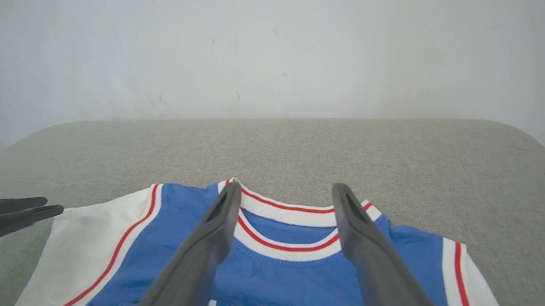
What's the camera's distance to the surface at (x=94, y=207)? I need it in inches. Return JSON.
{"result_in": 12.0}
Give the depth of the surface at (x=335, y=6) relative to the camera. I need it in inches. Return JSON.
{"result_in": 18.0}
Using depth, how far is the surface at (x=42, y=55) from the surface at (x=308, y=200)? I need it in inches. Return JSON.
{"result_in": 34.1}
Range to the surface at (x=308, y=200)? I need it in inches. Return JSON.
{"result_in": 10.7}
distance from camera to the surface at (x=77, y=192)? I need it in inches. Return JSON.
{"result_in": 13.3}
